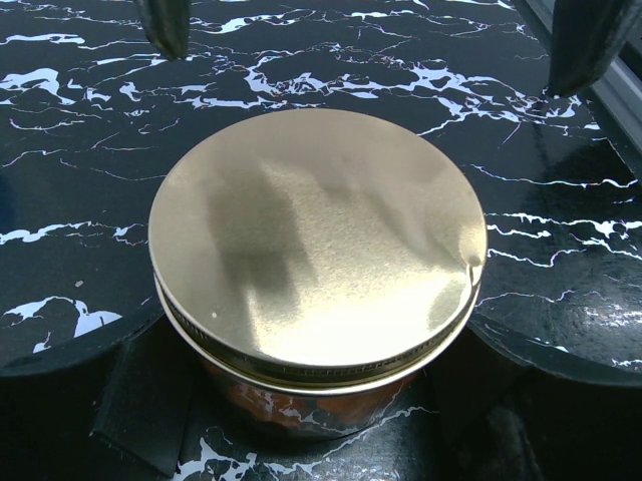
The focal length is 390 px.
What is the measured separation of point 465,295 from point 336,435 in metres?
0.066

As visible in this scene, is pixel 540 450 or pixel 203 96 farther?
pixel 203 96

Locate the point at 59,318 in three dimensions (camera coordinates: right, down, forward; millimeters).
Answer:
(-99, 28, 146)

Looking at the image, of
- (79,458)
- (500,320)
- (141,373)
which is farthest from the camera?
(500,320)

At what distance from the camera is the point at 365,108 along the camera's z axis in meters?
0.234

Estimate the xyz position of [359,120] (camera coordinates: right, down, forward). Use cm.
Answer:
(1.1, -3.6, 11.5)

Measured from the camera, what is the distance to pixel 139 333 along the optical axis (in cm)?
9.1

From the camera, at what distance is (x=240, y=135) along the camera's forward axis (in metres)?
0.109

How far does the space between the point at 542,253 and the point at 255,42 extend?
0.232m

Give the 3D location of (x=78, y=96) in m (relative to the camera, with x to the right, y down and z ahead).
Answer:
(-0.146, -0.088, 0.231)

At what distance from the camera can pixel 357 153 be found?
4.17 inches

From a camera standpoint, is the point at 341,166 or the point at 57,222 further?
the point at 57,222

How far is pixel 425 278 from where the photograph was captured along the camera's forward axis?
3.28 inches

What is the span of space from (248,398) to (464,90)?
235mm

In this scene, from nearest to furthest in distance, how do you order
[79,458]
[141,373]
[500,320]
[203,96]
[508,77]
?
1. [79,458]
2. [141,373]
3. [500,320]
4. [203,96]
5. [508,77]

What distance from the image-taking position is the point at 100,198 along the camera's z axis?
0.601 ft

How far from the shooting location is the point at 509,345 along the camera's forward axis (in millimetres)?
86

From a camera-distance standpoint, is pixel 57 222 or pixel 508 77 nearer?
pixel 57 222

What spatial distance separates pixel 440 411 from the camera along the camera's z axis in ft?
0.412

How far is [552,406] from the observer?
0.066m

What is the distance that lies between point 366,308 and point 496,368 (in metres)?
0.032

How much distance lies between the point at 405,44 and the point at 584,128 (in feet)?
0.439

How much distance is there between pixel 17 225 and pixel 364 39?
0.248 meters
